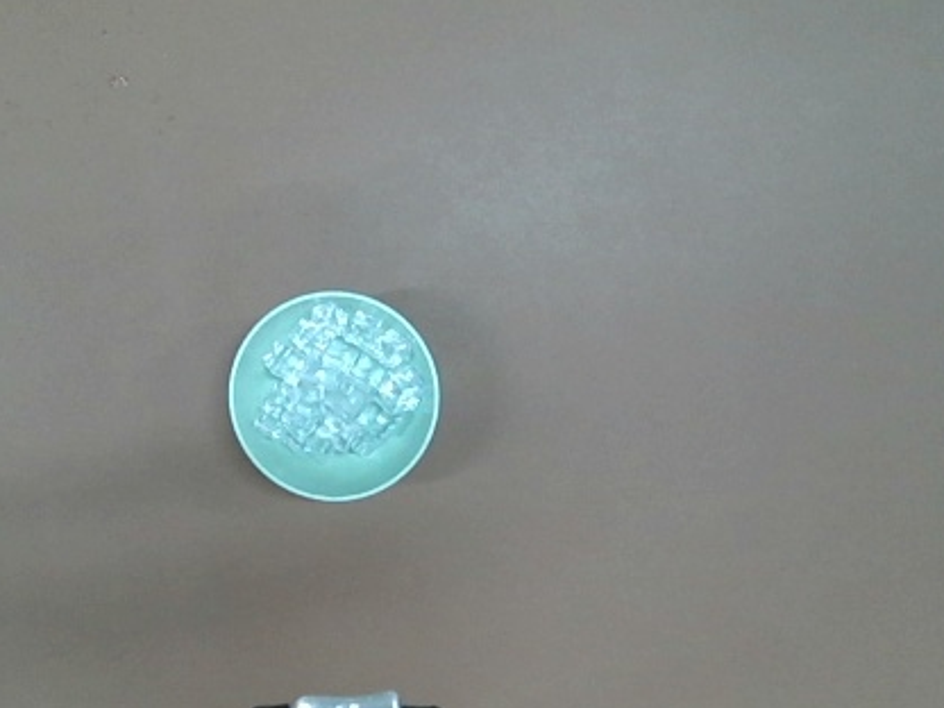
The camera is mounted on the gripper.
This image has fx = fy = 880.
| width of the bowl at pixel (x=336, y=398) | 0.137m. |
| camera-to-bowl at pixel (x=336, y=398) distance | 0.585m. |
